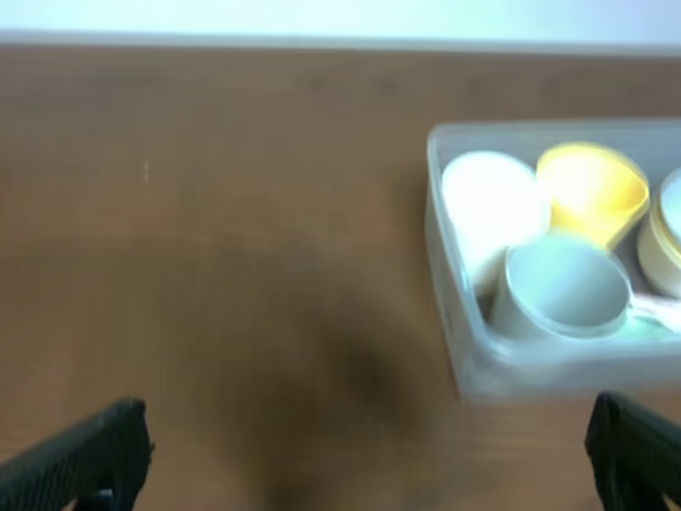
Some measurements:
closer to camera: the surface at column 385, row 356 or the surface at column 100, row 481? Answer: The surface at column 100, row 481.
Along the viewing direction, how far away is the surface at column 458, row 43 (cm)? Spell it out. Answer: Sixty centimetres.
What's the camera's distance to the surface at column 473, row 178 (cm)? Spell it out. Answer: Thirty-three centimetres.
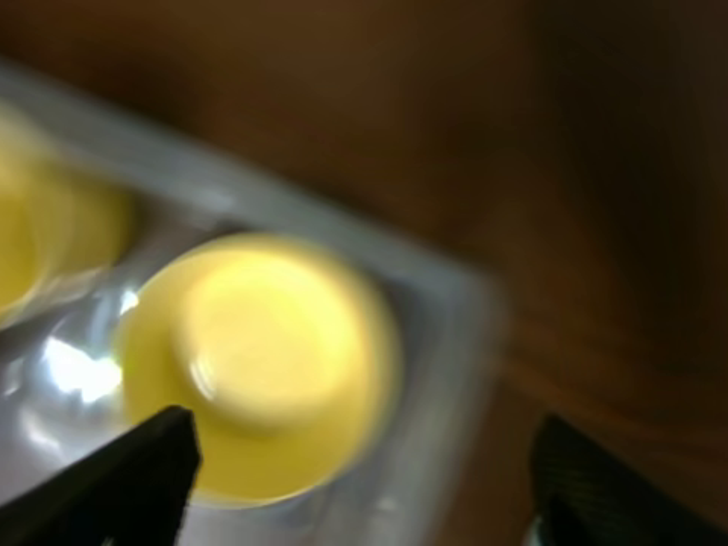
Along the viewing direction, how far away is the surface at column 469, row 499 (cm)? Spell it out. Answer: Thirty centimetres.
What's the camera's distance to the surface at column 457, row 520 (cm)? Spell it out. Answer: Thirty centimetres.
